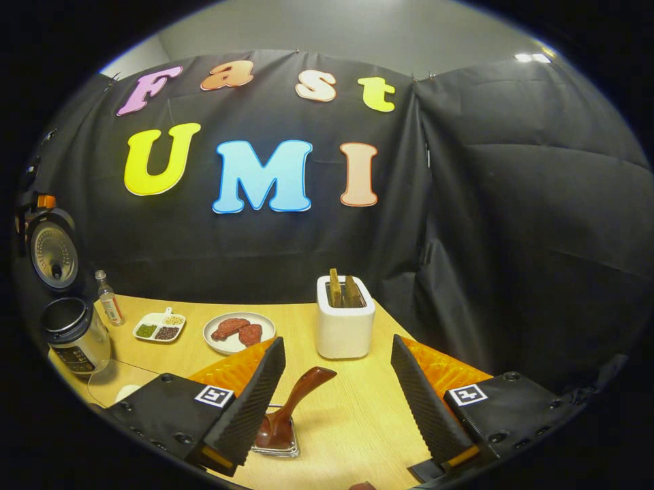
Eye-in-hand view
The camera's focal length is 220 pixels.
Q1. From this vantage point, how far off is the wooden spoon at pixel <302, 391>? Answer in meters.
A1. Around 0.198m

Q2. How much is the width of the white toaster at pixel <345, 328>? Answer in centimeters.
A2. Around 11.1cm

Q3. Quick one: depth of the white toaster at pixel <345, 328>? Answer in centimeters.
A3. Around 41.4cm

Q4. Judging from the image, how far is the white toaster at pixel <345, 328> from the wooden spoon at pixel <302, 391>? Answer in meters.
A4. Around 0.223m

